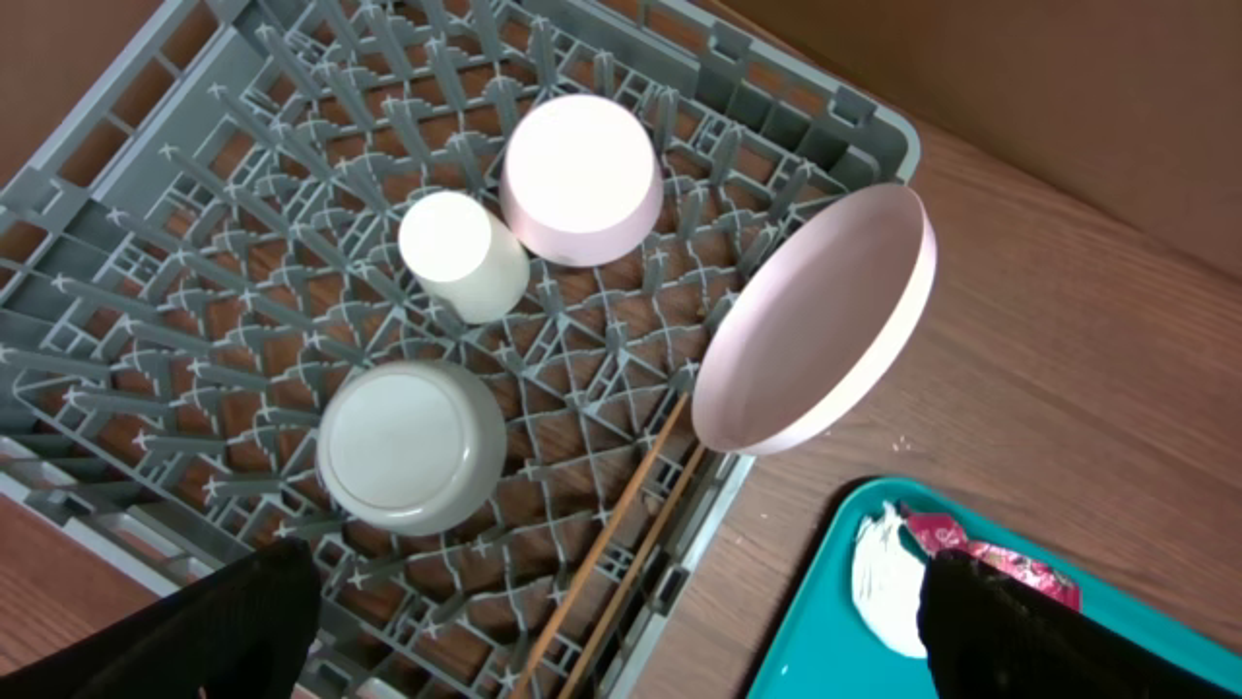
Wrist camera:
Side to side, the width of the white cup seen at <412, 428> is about 11 centimetres.
